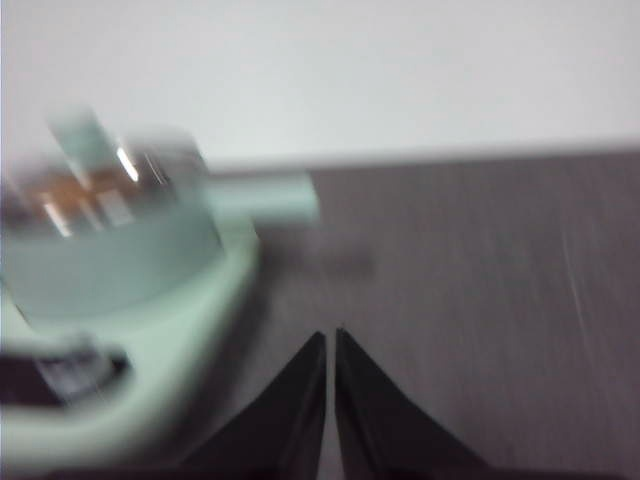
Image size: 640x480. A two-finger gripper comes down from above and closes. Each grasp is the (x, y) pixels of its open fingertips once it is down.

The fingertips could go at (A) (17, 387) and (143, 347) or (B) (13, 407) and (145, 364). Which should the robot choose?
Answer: A

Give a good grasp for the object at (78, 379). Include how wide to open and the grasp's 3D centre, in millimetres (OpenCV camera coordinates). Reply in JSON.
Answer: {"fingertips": [[22, 388], [138, 348]], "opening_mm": 60, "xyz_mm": [-137, 72, 253]}

